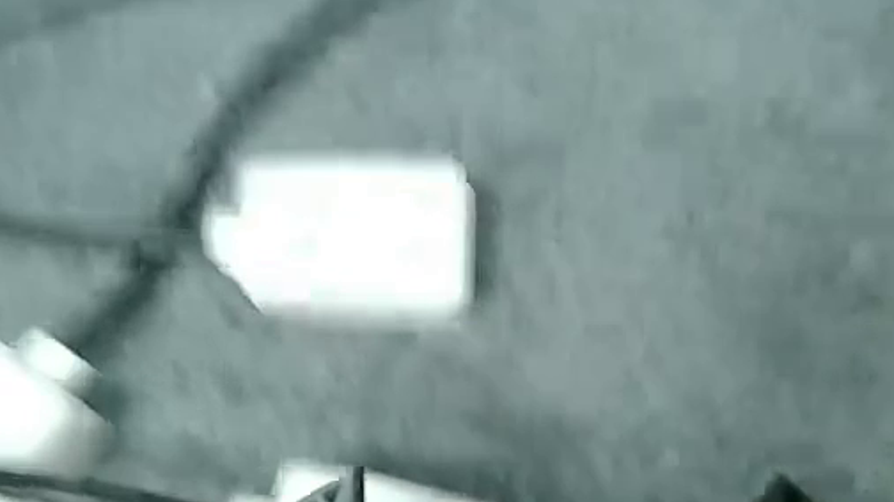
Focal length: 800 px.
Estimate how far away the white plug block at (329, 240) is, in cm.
17.3
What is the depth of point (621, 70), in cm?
19.6
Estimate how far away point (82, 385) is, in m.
0.18
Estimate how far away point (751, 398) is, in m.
0.17
